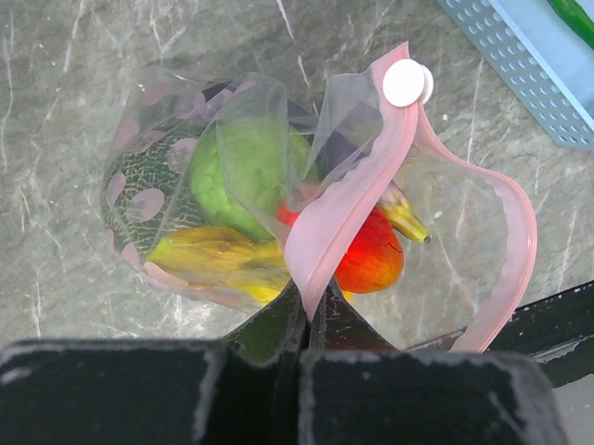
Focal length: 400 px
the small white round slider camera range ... 0.14 m.
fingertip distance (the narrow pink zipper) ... 0.04 m.
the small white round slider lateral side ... Right.
